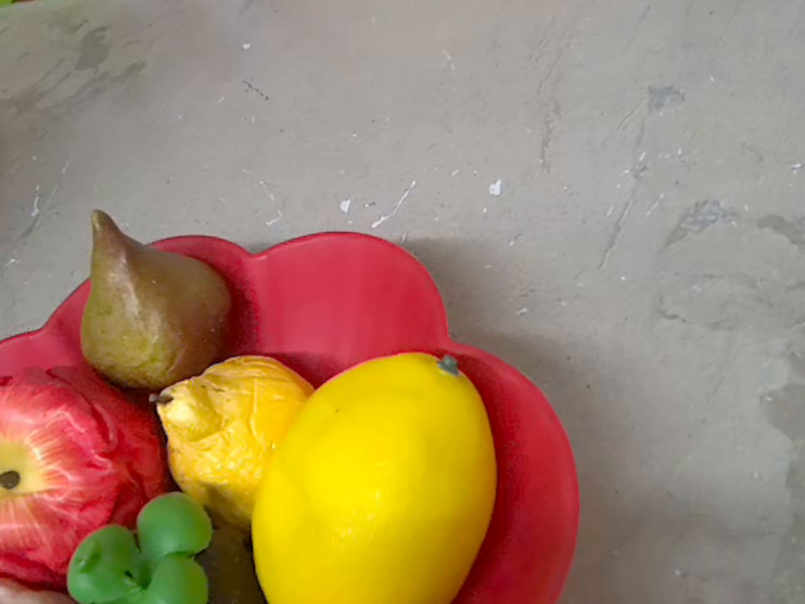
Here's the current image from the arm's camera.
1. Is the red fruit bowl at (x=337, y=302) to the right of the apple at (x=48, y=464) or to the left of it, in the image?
right
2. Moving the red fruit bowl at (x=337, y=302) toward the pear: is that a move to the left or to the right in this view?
left
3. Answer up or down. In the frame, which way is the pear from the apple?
up
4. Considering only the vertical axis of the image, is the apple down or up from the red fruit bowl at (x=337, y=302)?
down
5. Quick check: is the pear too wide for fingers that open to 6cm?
No.
